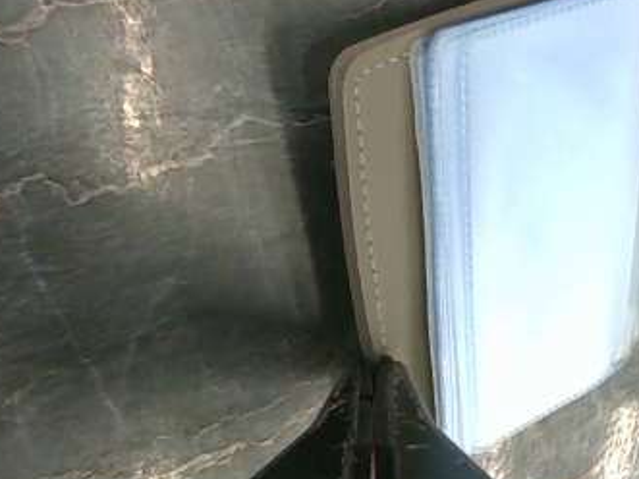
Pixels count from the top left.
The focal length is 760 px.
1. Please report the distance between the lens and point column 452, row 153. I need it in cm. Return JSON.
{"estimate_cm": 13.7}
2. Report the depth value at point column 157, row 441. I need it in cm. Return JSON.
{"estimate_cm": 13.7}
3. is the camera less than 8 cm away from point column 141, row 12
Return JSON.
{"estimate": false}
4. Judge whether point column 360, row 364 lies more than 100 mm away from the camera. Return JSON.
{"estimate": true}
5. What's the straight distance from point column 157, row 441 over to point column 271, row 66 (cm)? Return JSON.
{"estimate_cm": 6.9}
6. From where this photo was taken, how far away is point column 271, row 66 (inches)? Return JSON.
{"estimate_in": 4.9}
